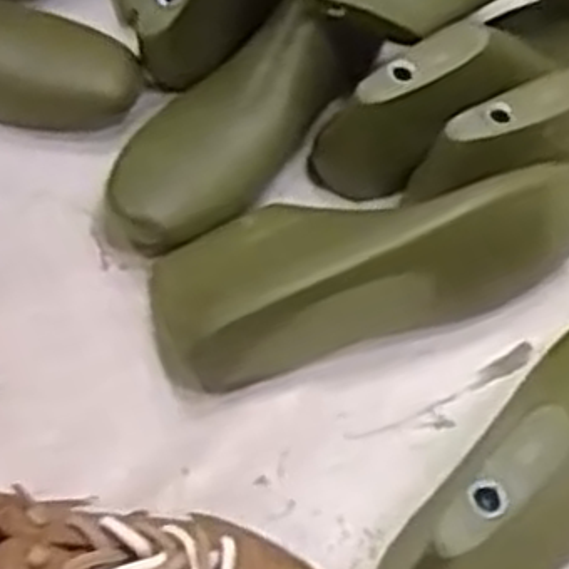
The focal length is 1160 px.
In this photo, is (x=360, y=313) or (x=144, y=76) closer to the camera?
(x=360, y=313)

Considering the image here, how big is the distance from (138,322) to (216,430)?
0.075 metres

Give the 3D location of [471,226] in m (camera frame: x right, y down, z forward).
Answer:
(0.094, -0.029, 0.591)

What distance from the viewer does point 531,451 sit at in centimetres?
50.5

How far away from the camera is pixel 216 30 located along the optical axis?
696 millimetres

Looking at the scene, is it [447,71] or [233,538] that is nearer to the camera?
[233,538]

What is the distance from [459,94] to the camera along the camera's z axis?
65.0cm

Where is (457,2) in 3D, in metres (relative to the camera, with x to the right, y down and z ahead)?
(0.099, -0.162, 0.666)

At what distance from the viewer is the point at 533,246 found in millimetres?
632

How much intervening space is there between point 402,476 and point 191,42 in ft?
0.948

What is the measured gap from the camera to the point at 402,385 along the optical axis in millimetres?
620

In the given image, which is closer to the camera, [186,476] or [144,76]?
[186,476]

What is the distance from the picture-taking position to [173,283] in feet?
1.983

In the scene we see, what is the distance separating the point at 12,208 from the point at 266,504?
0.713ft

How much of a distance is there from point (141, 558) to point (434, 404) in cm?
20.0

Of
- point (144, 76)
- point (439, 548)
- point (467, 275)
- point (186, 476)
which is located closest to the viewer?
point (439, 548)

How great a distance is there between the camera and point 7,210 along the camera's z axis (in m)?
0.632

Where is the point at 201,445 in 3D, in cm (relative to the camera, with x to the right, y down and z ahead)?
(-4.1, 7.9, 57.2)

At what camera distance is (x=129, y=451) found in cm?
56.1

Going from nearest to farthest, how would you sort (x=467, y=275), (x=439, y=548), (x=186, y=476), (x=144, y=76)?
(x=439, y=548)
(x=186, y=476)
(x=467, y=275)
(x=144, y=76)

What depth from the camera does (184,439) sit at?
1.879ft

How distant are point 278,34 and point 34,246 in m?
0.184

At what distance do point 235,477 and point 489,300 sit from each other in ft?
0.586
